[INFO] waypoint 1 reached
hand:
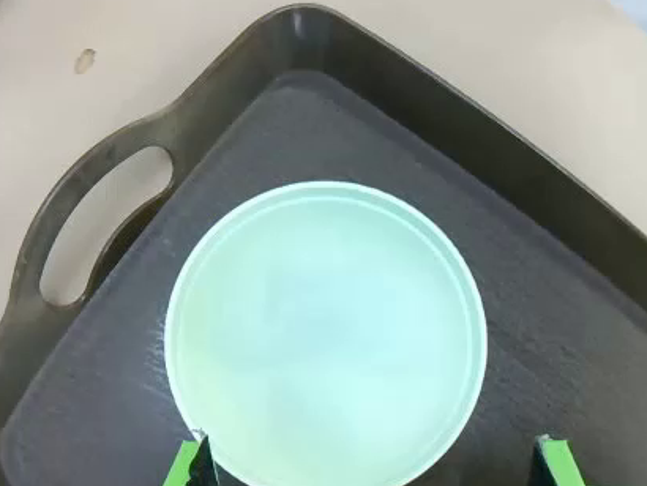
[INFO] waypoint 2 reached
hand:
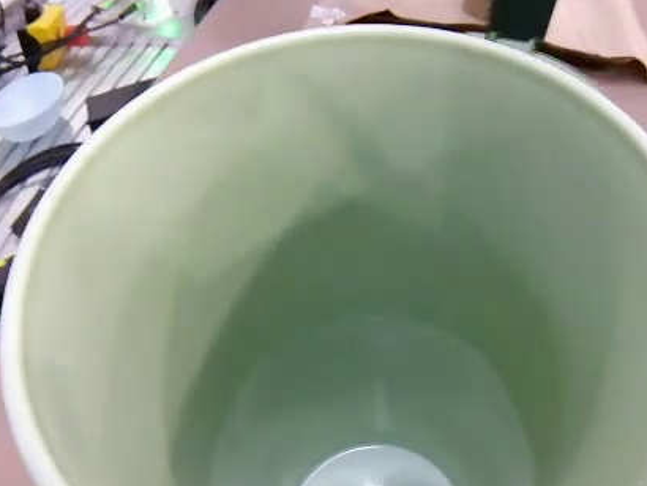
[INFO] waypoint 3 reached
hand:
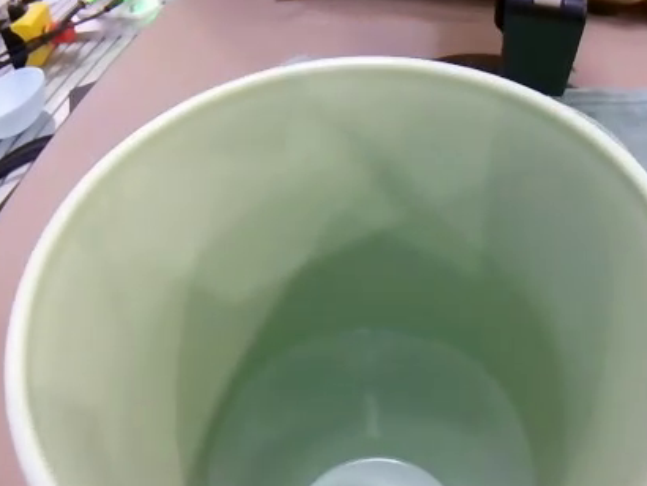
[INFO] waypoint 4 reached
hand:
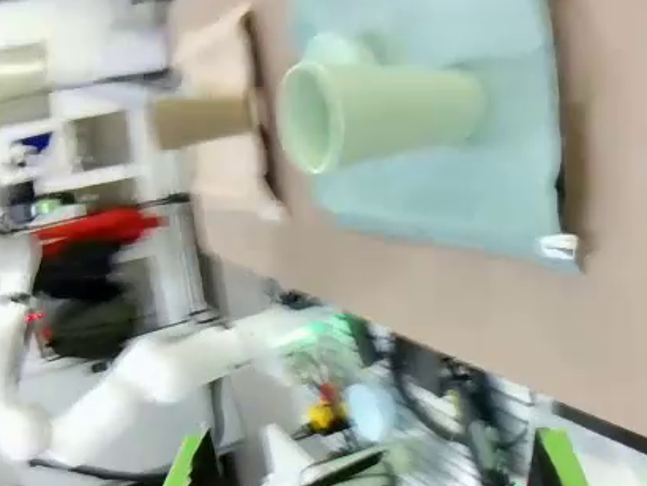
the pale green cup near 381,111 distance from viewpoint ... 42.4cm
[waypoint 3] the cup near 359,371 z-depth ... 15.7cm
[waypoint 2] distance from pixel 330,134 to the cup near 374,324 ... 5.6cm
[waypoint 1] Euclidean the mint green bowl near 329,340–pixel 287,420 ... 3.4cm
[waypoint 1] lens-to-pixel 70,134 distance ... 26.5cm
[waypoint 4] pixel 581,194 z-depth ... 42.1cm
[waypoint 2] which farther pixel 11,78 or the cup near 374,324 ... pixel 11,78
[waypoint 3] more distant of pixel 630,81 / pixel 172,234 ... pixel 630,81
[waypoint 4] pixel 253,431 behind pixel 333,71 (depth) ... 399.2cm
